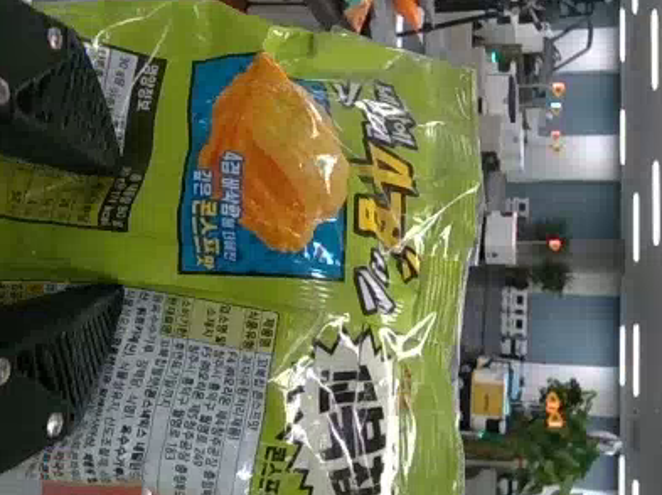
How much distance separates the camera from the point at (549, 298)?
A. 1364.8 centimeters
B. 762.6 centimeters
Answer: B
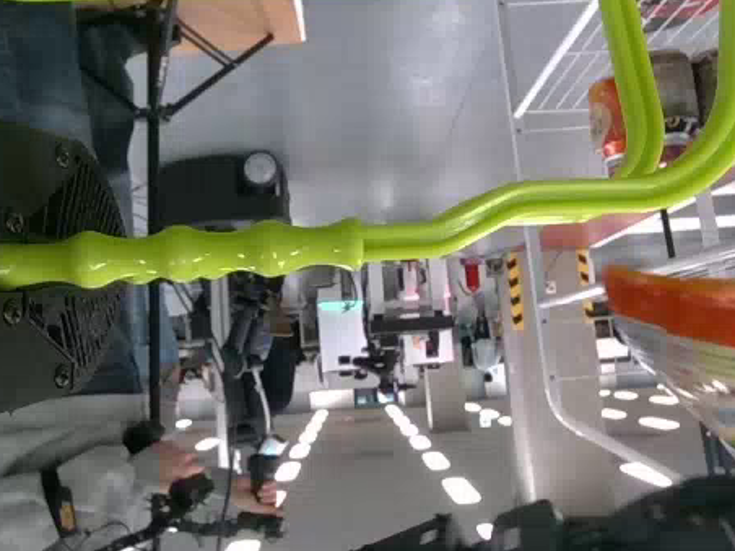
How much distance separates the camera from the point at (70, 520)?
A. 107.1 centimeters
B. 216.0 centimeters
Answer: A
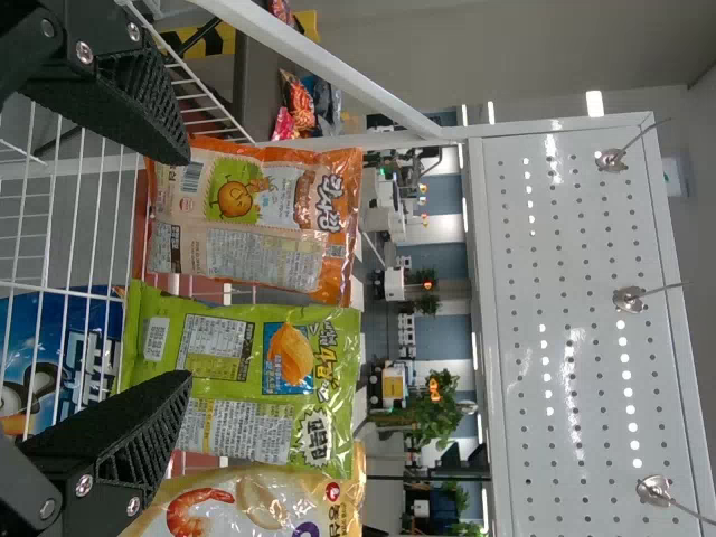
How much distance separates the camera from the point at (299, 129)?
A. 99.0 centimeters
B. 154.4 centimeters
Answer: B
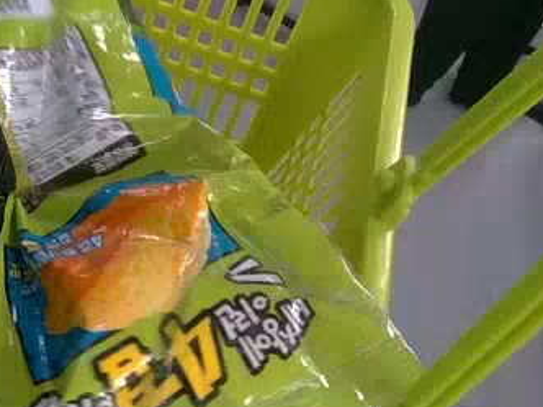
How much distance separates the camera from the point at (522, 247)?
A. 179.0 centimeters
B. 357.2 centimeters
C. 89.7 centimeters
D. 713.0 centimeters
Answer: A
